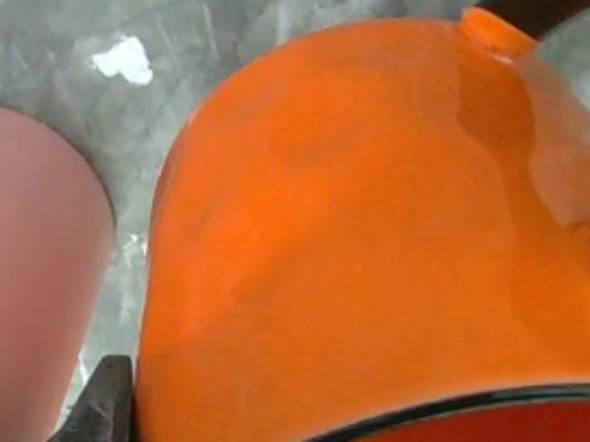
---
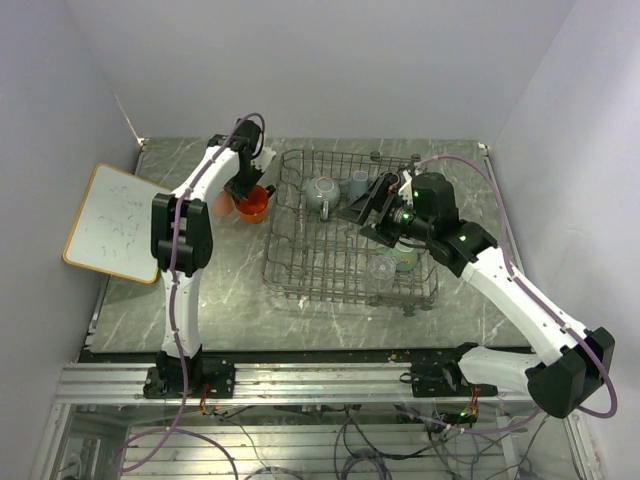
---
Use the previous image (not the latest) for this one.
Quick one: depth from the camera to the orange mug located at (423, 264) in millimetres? The distance between the lens and the orange mug located at (423, 264) is 93 mm.
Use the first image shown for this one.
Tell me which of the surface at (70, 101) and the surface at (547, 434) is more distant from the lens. Seen from the camera, of the surface at (70, 101) and the surface at (547, 434) the further one is the surface at (70, 101).
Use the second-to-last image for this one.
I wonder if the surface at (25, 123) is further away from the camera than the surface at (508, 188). Yes
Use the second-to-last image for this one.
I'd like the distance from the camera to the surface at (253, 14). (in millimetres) The surface at (253, 14) sits 181 mm from the camera.
